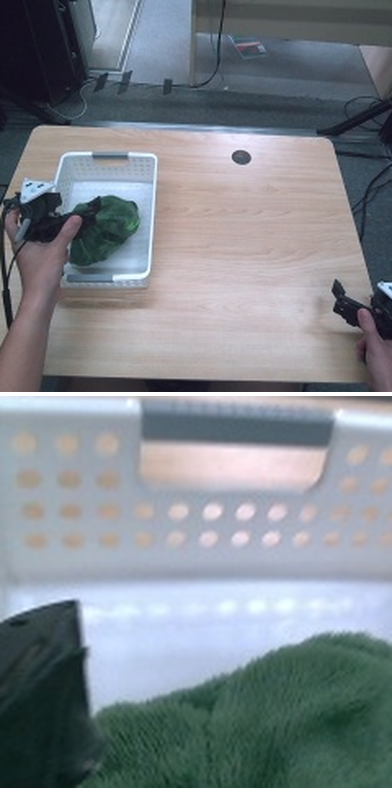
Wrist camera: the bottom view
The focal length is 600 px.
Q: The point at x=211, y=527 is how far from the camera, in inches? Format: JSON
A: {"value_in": 10.6}
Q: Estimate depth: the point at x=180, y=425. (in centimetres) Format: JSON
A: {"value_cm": 23.7}
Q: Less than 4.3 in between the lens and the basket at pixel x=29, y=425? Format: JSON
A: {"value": false}
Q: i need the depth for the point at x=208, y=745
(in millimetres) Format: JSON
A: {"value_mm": 157}
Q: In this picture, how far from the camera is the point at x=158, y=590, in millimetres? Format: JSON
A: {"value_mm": 280}
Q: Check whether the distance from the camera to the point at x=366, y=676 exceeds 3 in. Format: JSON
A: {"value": true}
